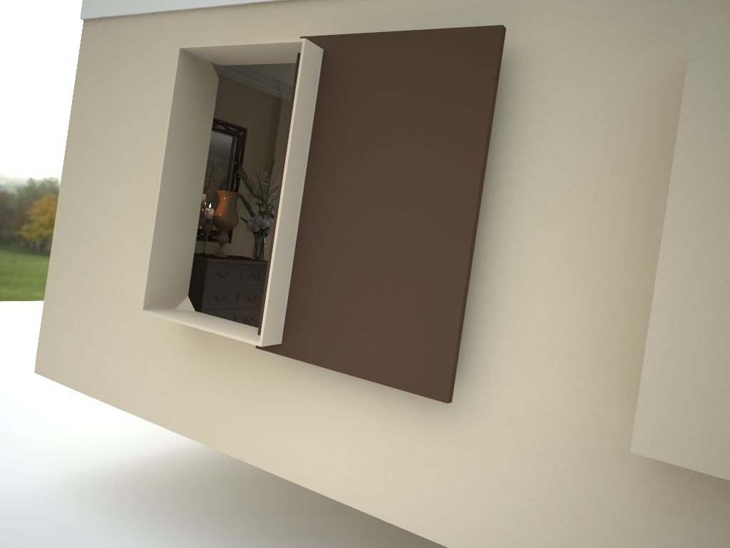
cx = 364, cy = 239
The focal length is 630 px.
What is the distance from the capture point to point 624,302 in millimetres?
2251

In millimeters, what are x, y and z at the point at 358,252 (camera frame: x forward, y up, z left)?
(2700, -55, 29)

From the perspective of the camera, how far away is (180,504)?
411 centimetres

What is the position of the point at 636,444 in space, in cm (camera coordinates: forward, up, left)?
(194, -63, -84)

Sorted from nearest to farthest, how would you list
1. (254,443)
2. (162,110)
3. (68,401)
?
1. (254,443)
2. (162,110)
3. (68,401)

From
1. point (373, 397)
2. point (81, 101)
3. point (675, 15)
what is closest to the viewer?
point (675, 15)

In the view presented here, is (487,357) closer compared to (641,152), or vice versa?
(641,152)

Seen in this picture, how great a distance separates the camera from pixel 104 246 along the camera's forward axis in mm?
3809

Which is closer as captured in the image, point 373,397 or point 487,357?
point 487,357

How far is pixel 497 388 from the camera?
247 cm

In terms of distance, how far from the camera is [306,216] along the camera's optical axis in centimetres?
286

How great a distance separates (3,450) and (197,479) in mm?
1421

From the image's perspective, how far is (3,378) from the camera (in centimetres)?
624

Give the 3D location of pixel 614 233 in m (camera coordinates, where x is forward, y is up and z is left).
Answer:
(2.29, 0.02, -0.90)

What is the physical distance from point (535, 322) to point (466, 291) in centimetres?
29

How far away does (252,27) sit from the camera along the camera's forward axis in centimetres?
329

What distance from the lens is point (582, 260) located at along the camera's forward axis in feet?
7.67

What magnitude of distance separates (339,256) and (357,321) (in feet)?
0.96

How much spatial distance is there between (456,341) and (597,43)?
124cm

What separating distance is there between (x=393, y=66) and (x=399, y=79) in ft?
0.22

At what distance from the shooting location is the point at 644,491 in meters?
2.17

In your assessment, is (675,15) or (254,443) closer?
(675,15)

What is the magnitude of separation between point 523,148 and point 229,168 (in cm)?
336
